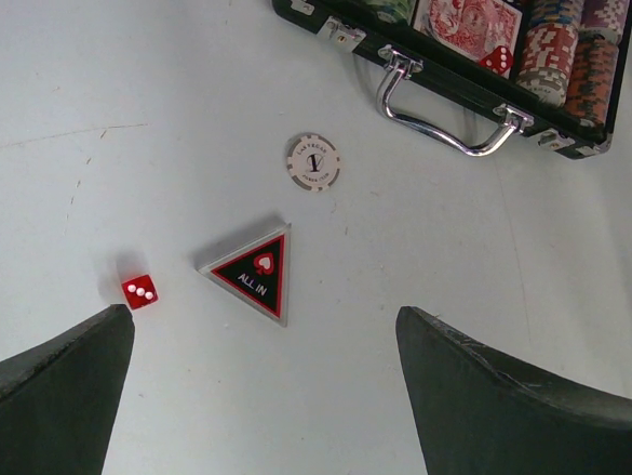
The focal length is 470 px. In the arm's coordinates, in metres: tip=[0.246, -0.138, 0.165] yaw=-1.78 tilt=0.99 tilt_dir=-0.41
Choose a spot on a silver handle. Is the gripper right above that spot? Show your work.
Silver handle: pixel (403, 65)
Spot straight below the gripper: (189, 306)
Offset right in the image: about 0.142 m
Offset up in the image: about 0.167 m
Image right, in the arm's axes = (cos(yaw), sin(yaw)) = (cos(-1.78), sin(-1.78)) = (-0.208, -0.978)
Image up, in the arm's axes = (-sin(yaw), cos(yaw)) = (0.978, -0.208)
Move = offset right * image right + offset up * image up = 0.142 * (-0.208, -0.978) + 0.167 * (0.978, -0.208) = (0.134, -0.174) m
New position = tip + move = (0.246, -0.138) + (0.134, -0.174) = (0.380, -0.312) m
Length of the move = sqrt(0.134^2 + (-0.174)^2) = 0.220 m
Lined up (within 0.02 m)? 0.220 >= 0.02, so no
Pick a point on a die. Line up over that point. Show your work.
Die: pixel (138, 289)
Spot straight below the gripper: (189, 306)
Offset right in the image: about -0.033 m
Offset up in the image: about 0.010 m
Image right, in the arm's axes = (cos(yaw), sin(yaw)) = (cos(-1.78), sin(-1.78)) = (-0.208, -0.978)
Image up, in the arm's axes = (-sin(yaw), cos(yaw)) = (0.978, -0.208)
Move = offset right * image right + offset up * image up = -0.033 * (-0.208, -0.978) + 0.010 * (0.978, -0.208) = (0.017, 0.030) m
New position = tip + move = (0.246, -0.138) + (0.017, 0.030) = (0.263, -0.108) m
Length of the move = sqrt(0.017^2 + 0.030^2) = 0.034 m
Lined up to begin with (within 0.02 m)? 0.034 >= 0.02, so no
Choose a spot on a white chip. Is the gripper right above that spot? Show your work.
White chip: pixel (313, 159)
Spot straight below the gripper: (189, 306)
Offset right in the image: about 0.085 m
Offset up in the image: about 0.103 m
Image right, in the arm's axes = (cos(yaw), sin(yaw)) = (cos(-1.78), sin(-1.78)) = (-0.208, -0.978)
Image up, in the arm's axes = (-sin(yaw), cos(yaw)) = (0.978, -0.208)
Move = offset right * image right + offset up * image up = 0.085 * (-0.208, -0.978) + 0.103 * (0.978, -0.208) = (0.083, -0.105) m
New position = tip + move = (0.246, -0.138) + (0.083, -0.105) = (0.329, -0.243) m
Length of the move = sqrt(0.083^2 + (-0.105)^2) = 0.134 m
Lined up (within 0.02 m)? 0.134 >= 0.02, so no
